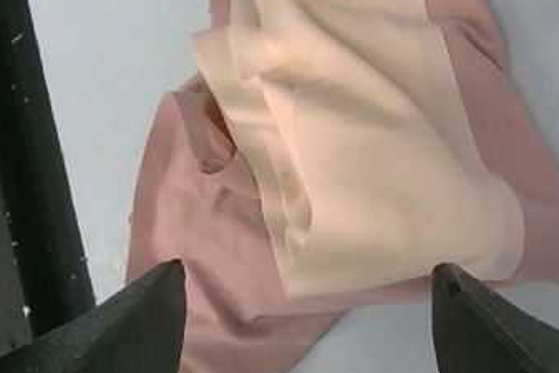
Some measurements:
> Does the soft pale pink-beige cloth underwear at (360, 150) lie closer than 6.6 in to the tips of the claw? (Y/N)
Y.
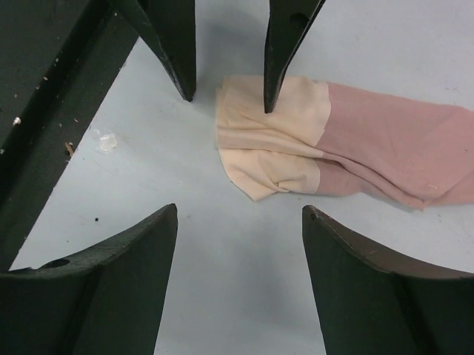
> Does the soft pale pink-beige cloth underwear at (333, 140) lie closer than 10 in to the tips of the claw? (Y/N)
Y.
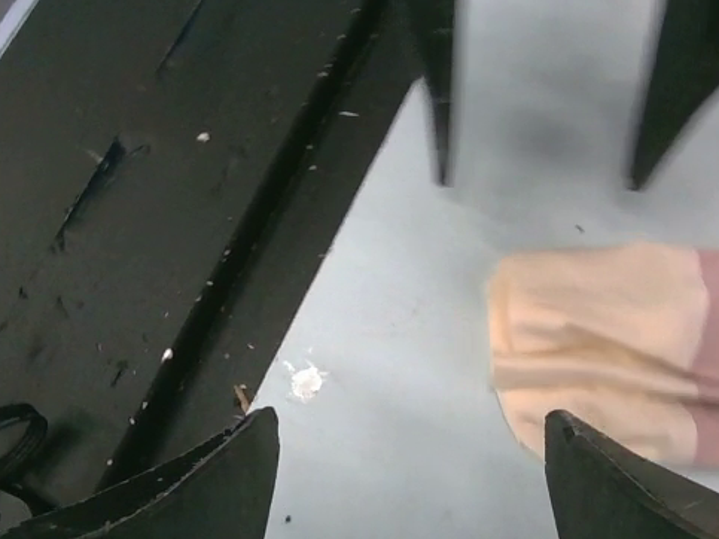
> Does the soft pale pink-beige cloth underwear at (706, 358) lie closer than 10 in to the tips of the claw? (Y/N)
Y.
